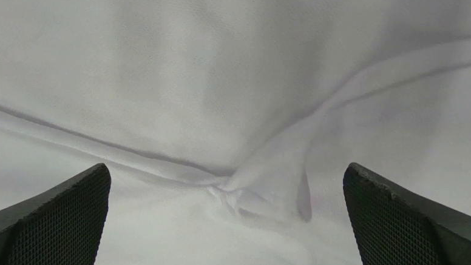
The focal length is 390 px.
Q: From the tips of the fingers, how far is it to the white cloth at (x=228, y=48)?
1. 116 millimetres
2. 60 millimetres
A: 2.
